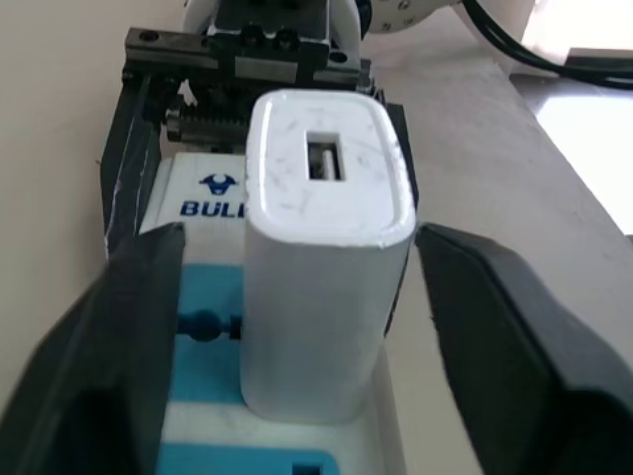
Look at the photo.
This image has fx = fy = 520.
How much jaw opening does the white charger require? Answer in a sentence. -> The span of the white charger from edge to edge is 1.0 inches.
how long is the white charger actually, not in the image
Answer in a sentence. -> In real life, the white charger is about 2.7 inches long.
